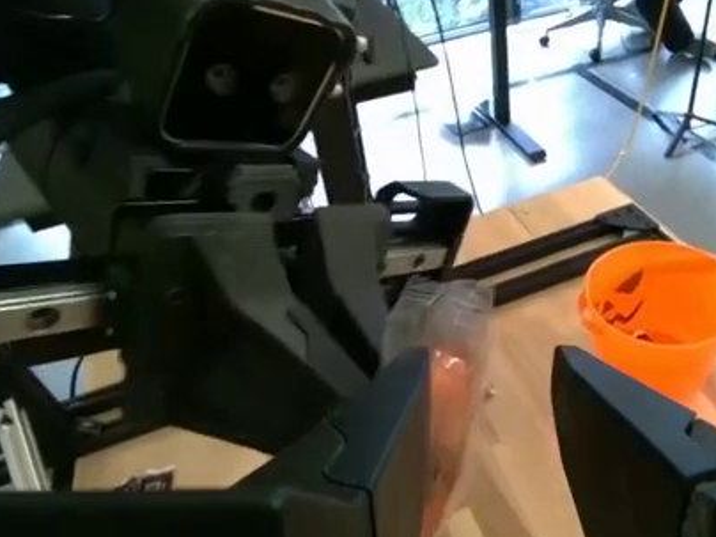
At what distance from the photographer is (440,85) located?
3.216 m

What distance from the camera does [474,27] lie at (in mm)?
3537

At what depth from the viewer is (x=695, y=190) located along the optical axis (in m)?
2.144

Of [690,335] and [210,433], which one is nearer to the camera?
[210,433]

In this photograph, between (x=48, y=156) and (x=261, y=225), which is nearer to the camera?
(x=261, y=225)

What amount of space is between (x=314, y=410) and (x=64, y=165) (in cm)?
11.2

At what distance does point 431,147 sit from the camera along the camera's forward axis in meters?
2.731

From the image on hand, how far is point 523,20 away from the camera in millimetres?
3499

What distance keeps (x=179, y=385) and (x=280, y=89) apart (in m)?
0.083

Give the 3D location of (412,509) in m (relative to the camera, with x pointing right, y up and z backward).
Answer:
(0.008, -0.034, -0.081)

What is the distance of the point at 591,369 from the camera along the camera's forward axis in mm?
87

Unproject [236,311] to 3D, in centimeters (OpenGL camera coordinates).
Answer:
(-2.6, -1.0, -13.5)

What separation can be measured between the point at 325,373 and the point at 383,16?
1099mm

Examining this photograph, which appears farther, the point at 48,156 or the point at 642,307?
the point at 642,307

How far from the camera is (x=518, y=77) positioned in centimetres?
317.3

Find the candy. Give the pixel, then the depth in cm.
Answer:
(443, 378), 11.2 cm

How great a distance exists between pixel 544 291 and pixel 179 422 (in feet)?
2.002

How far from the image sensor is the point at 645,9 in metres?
2.995
